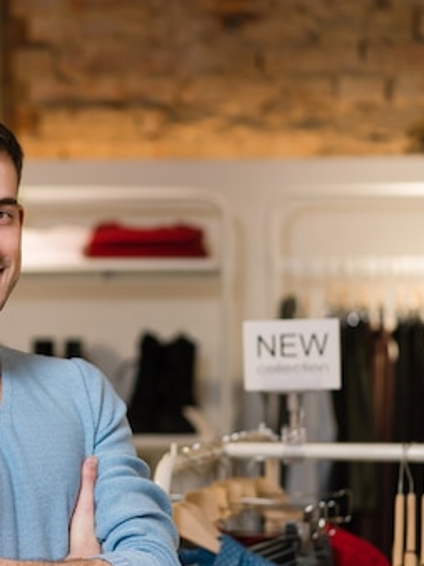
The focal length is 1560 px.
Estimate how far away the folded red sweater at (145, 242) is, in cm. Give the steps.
Edge pixels: (87, 239), (204, 239)
Real span: about 36.4 cm
Span in the image = 204 - 87 = 117 px
Depth = focal length * real span / span in the image = 1560 * 36.4 / 117 = 485.3 cm
